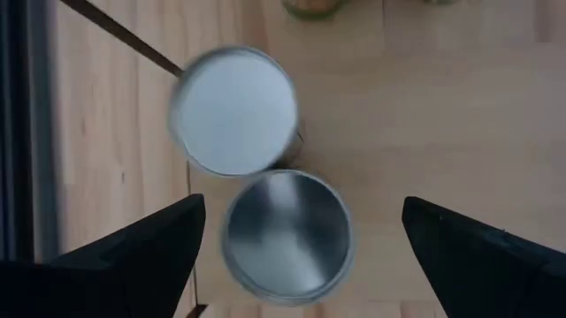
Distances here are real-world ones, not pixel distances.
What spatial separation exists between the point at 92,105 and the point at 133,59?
0.064 m

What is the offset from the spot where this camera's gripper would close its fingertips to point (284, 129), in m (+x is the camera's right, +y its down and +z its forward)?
(-0.011, -0.035, 0.030)

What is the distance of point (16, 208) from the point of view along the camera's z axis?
294 mm

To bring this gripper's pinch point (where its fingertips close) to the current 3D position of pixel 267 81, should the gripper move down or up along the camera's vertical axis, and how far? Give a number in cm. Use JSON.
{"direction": "up", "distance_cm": 5.9}

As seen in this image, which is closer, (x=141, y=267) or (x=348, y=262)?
(x=141, y=267)

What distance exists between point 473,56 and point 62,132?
39.3 cm

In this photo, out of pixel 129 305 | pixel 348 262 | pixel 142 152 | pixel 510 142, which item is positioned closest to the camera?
pixel 129 305

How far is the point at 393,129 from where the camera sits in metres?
0.230

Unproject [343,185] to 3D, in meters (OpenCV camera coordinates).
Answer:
(0.047, 0.019, 0.233)

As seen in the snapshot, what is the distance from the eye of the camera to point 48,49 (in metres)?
0.303

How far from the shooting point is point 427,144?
0.747 ft

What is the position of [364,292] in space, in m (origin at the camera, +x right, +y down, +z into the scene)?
(0.064, 0.105, 0.230)

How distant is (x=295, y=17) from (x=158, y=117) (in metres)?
0.170

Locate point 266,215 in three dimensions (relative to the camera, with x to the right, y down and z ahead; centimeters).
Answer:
(-0.9, 2.7, 14.2)

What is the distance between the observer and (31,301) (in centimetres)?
4.0

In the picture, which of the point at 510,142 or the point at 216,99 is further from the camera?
the point at 510,142

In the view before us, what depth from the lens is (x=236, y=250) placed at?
14.2 cm

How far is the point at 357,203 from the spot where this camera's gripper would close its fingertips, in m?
0.132

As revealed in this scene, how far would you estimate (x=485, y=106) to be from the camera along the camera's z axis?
0.735 ft

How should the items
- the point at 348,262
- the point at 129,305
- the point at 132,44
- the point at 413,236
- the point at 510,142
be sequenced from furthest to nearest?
the point at 510,142
the point at 132,44
the point at 348,262
the point at 413,236
the point at 129,305

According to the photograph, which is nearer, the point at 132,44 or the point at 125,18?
the point at 132,44

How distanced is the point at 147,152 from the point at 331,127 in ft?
0.611

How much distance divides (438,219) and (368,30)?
0.240 m

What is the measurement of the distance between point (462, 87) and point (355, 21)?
11.7 centimetres

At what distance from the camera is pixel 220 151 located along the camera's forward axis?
0.145 meters

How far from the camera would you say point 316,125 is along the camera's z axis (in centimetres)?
23.6

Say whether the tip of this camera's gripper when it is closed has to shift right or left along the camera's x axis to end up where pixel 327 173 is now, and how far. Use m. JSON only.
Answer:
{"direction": "right", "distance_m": 0.025}
